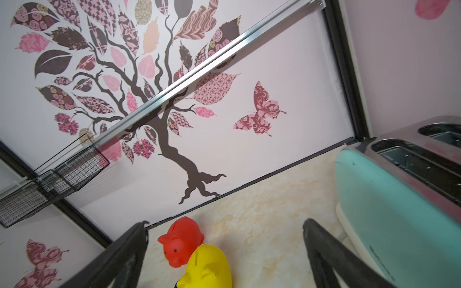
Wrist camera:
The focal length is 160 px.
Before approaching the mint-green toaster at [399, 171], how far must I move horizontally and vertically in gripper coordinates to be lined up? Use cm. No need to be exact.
20 cm right and 3 cm down
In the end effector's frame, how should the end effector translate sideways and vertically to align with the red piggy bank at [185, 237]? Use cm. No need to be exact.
11 cm left and 35 cm down
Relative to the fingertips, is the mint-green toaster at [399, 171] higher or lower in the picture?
higher
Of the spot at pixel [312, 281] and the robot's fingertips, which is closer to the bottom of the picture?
the spot at pixel [312, 281]
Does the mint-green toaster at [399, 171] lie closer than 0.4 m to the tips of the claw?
yes
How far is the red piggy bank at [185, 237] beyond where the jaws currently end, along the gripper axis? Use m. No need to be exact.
0.23 m
